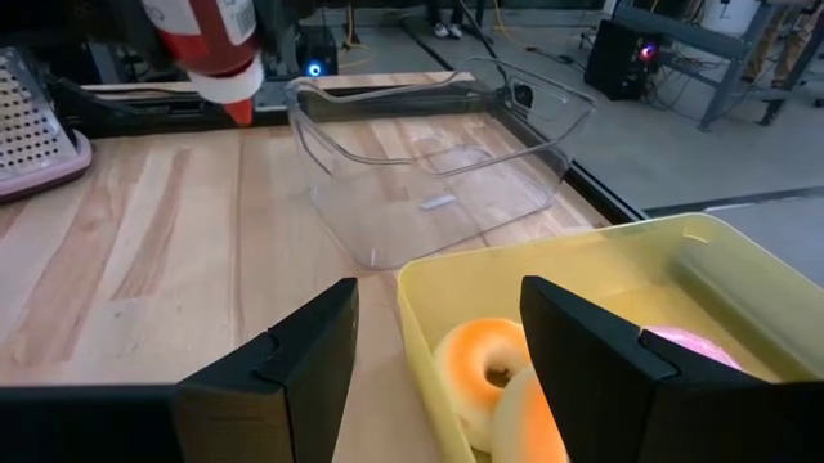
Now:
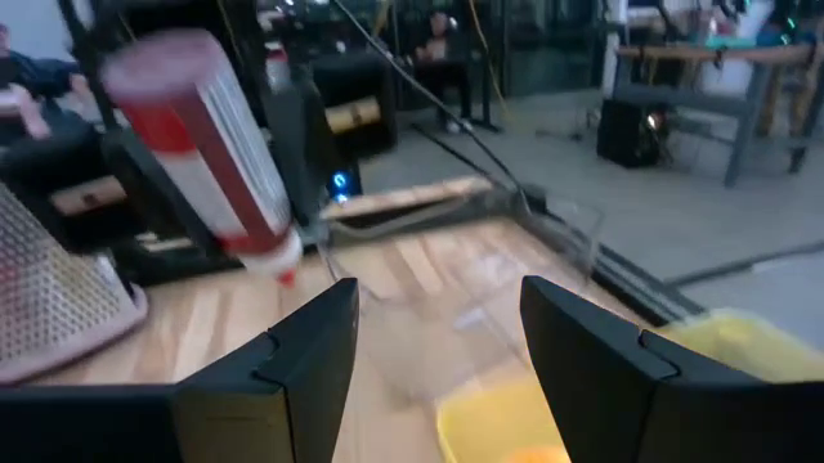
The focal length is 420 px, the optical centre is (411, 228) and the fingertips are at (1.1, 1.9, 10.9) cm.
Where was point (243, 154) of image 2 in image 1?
out of view
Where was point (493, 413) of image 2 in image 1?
[452, 279]
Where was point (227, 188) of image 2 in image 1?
out of view
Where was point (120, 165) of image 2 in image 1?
out of view
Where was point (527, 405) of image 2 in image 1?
[487, 275]
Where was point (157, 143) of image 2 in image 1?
out of view
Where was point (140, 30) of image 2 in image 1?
out of view
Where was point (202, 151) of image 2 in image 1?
out of view
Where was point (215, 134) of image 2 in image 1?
out of view
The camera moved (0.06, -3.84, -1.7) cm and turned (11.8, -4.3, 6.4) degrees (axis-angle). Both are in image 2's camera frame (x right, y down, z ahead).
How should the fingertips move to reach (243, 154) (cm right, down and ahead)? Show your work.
In image 1: out of view, so can't triangulate
Depth ≈ 13.7 cm
Right of the camera = (x - centre x) × depth / focal length = (243 - 411) × 13.7 / 420 = -5.5 cm
Down from the camera = (y - centre y) × depth / focal length = (154 - 228) × 13.7 / 420 = -2.4 cm
Offset = (right, down, depth) - fingertips = (-5.5, -2.4, 13.7) - (1.1, 1.9, 10.9) = (-6.6, -4.3, 2.8) cm
Between the fingers? no
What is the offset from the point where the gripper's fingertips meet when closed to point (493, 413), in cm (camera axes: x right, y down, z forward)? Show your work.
In image 1: (452, 279)
Lens distortion: small
Corrected for the turn = (452, 279) rotated by (-11.8, 4.3, -6.4) degrees = (498, 364)
Shift in y = 364 - 413 = -49 px
Pixels from centre = 364 - 228 = 136 px
Depth = (focal length × move down - pixels from centre × move ahead) / shift = (420 × (-3.84) - 136 × (-1.7)) / (-49) = (-1612.8 - (-231.2)) / (-49) = -1381.6 / (-49) = 28.2 cm
Right of the camera = (x - centre x) × depth / focal length = (493 - 411) × 28.2 / 420 = 5.5 cm
Down from the camera = (y - centre y) × depth / focal length = (413 - 228) × 28.2 / 420 = 12.4 cm
Offset = (right, down, depth) - fingertips = (5.5, 12.4, 28.2) - (1.1, 1.9, 10.9) = (4.4, 10.5, 17.3) cm
Between the fingers? no
